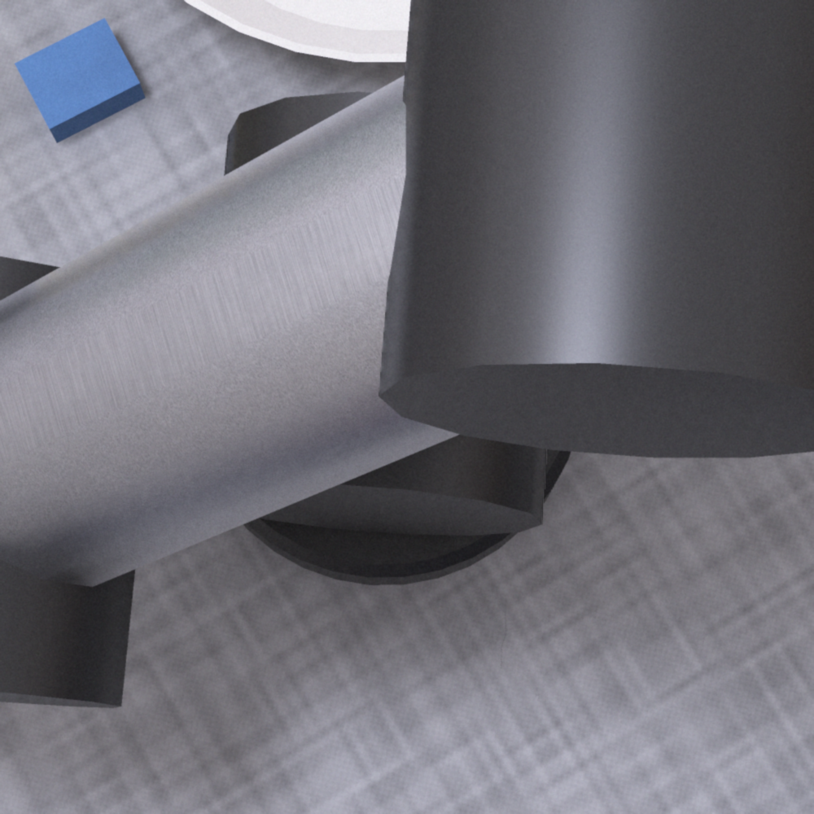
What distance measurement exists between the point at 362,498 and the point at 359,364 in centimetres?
14.6

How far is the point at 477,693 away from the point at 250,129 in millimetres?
224

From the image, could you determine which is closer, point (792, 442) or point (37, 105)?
point (792, 442)

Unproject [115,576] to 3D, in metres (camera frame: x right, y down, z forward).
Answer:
(-0.077, 0.045, 0.553)

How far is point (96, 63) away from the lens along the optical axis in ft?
2.459

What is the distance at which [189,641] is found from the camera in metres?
0.729

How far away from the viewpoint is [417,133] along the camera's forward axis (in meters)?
0.432

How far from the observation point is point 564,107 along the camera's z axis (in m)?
0.403

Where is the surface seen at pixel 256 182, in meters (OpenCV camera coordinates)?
(-0.034, -0.051, 0.477)

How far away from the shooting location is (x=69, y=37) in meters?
0.751

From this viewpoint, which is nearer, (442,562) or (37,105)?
(442,562)

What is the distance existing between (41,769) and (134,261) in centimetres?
28.2

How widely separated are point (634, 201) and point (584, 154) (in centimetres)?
1.4

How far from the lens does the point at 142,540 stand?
0.525m

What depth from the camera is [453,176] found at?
1.368ft

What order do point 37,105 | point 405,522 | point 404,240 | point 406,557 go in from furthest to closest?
point 37,105 → point 406,557 → point 405,522 → point 404,240

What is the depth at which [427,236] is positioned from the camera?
0.420m
